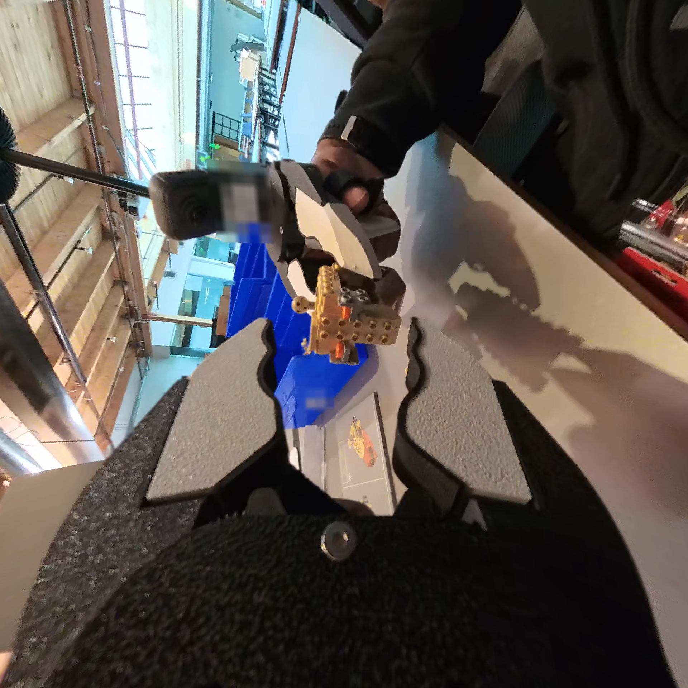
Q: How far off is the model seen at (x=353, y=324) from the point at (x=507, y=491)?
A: Around 3.8 in.
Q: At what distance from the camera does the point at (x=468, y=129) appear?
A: I'd say 11.9 in.
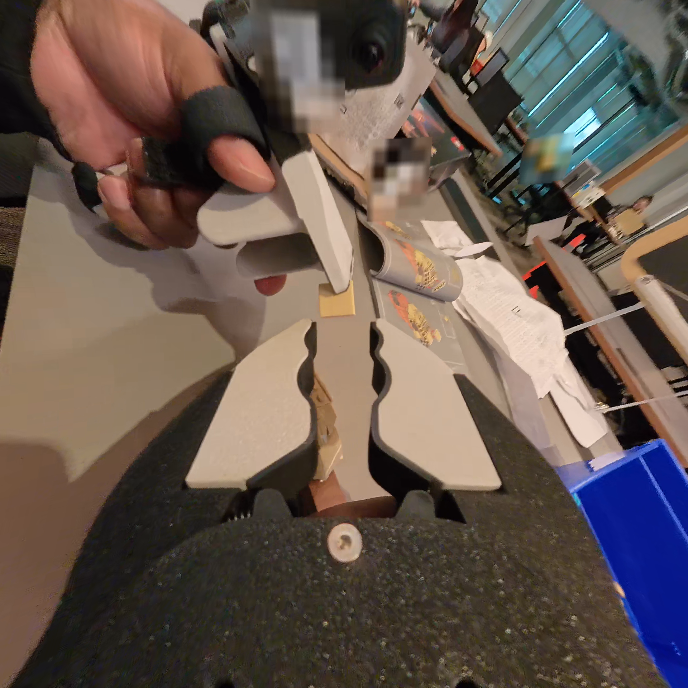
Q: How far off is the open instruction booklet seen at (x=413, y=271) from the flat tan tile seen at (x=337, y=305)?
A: Around 8.6 in.
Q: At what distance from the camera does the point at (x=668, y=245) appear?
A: I'd say 17.8 in.
